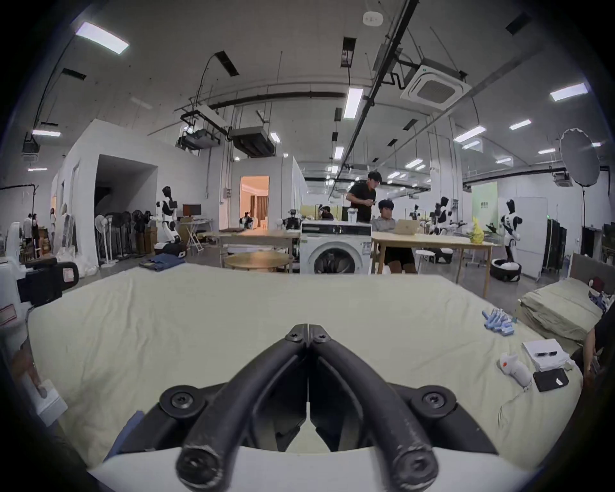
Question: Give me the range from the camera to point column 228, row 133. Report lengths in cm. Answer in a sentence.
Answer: Seen from the camera, point column 228, row 133 lies at a depth of 481.8 cm.

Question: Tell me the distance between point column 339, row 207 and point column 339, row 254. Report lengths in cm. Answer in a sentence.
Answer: The actual distance between point column 339, row 207 and point column 339, row 254 is close to 670.5 cm.

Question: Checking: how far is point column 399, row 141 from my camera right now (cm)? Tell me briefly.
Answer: Point column 399, row 141 is at a depth of 736.9 cm.

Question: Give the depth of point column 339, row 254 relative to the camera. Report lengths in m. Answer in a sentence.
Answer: From the lens, point column 339, row 254 is about 1.514 m away.

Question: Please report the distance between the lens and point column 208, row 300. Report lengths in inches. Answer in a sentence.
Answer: Seen from the camera, point column 208, row 300 lies at a depth of 24.2 in.

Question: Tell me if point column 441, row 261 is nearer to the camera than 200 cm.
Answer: no

